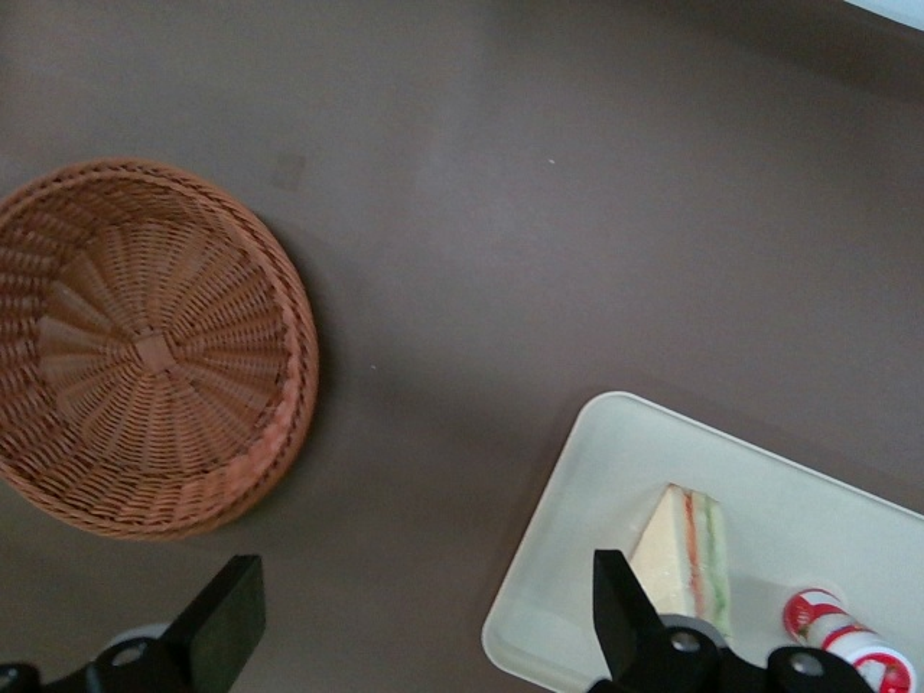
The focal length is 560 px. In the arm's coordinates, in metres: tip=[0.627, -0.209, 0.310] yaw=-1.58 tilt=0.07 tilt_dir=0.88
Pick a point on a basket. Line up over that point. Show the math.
Basket: at (159, 340)
Going straight down, the gripper lands at: (469, 372)
Gap right in the image ≈ -0.260 m
Gap up in the image ≈ 0.031 m
Image right, in the arm's axes = (cos(yaw), sin(yaw)) = (cos(-1.58), sin(-1.58)) = (-0.009, -1.000)
Image up, in the arm's axes = (-sin(yaw), cos(yaw)) = (1.000, -0.009)
Move = gap right × image right + gap up × image up = -0.260 × (-0.009, -1.000) + 0.031 × (1.000, -0.009) = (0.033, 0.260) m
Goal = tip + move = (0.627, -0.209) + (0.033, 0.260) = (0.660, 0.051) m
Distance to move = √(0.033² + 0.260²) = 0.262 m
Lined up before the move (within 0.02 m)? 0.262 ≥ 0.02, so no
